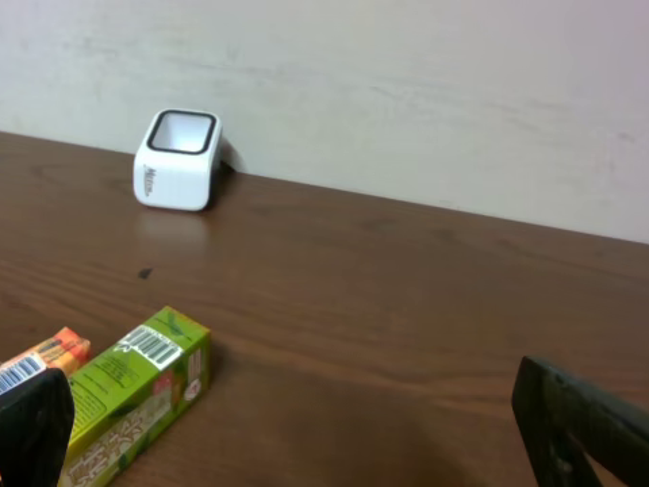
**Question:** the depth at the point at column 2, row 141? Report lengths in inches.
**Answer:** 23.2

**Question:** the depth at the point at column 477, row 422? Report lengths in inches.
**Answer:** 12.1

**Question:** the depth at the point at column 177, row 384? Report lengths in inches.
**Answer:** 9.9

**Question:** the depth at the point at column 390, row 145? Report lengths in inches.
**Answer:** 22.3

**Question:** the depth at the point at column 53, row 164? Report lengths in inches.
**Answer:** 21.7

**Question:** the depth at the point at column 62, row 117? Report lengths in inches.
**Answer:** 23.4

